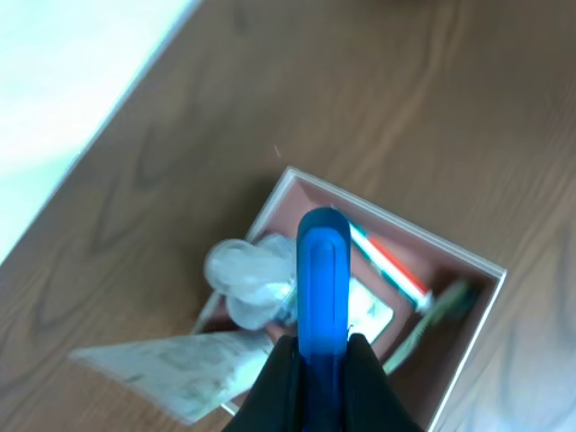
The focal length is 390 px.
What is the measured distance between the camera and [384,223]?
32.3 centimetres

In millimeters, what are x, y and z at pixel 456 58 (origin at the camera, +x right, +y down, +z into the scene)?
(190, -178, 426)

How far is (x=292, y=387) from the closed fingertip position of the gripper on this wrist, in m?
0.03

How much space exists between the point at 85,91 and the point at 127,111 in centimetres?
5.7

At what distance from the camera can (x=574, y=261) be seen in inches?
13.49

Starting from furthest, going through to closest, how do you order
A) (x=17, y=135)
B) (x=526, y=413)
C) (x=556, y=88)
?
(x=17, y=135)
(x=556, y=88)
(x=526, y=413)

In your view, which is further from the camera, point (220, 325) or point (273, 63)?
point (273, 63)

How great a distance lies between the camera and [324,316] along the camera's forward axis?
0.08 meters

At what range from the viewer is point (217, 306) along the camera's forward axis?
0.33 metres

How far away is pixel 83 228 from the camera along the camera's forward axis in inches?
19.25

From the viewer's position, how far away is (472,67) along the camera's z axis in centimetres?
41.8

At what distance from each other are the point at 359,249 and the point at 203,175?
0.21m

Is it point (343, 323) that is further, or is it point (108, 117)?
point (108, 117)

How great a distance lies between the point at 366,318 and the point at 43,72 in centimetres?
41.5

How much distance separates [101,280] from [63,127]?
0.18 meters

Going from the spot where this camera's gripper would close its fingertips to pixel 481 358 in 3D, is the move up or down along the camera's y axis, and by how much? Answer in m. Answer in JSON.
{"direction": "down", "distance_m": 0.096}

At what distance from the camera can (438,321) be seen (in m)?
0.35

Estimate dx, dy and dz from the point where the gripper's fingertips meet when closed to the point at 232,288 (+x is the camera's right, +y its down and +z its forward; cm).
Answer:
(-4.1, 1.2, 15.6)

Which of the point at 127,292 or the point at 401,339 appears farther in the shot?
the point at 127,292

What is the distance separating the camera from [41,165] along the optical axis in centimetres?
47.5

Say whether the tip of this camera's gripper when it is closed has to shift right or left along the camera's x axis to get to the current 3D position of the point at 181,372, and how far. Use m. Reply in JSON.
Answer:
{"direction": "left", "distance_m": 0.065}

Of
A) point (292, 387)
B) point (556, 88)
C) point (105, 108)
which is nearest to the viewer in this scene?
point (292, 387)

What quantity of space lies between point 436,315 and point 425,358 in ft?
0.14

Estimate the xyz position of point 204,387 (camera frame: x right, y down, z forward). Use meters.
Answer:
(-0.046, 0.095, 0.218)

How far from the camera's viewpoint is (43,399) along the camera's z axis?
44.1 centimetres

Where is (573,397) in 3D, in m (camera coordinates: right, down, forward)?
(0.245, 0.156, 0.315)

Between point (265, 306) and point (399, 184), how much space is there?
0.20 m
